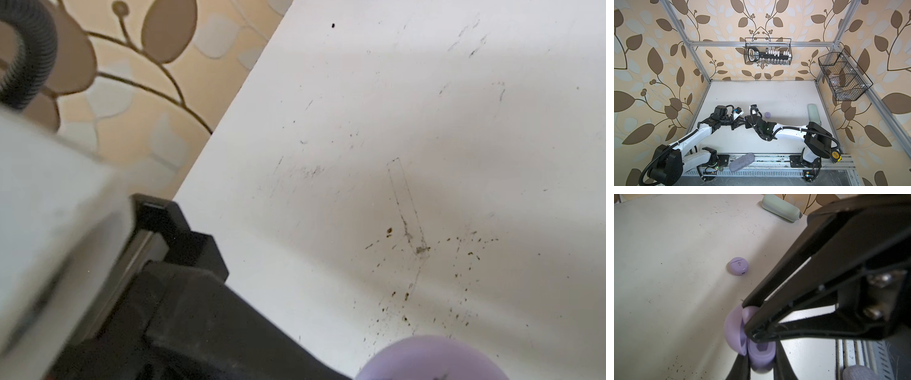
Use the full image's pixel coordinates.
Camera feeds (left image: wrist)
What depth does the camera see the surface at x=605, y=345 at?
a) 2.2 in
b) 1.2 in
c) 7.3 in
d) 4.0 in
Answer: c) 7.3 in
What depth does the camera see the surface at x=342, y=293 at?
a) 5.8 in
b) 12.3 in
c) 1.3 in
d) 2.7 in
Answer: b) 12.3 in
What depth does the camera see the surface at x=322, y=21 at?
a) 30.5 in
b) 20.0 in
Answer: b) 20.0 in
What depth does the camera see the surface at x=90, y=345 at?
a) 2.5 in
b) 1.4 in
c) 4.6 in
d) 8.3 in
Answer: c) 4.6 in
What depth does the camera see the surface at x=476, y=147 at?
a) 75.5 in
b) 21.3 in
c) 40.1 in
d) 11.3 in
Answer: d) 11.3 in
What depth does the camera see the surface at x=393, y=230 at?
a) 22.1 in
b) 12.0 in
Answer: b) 12.0 in
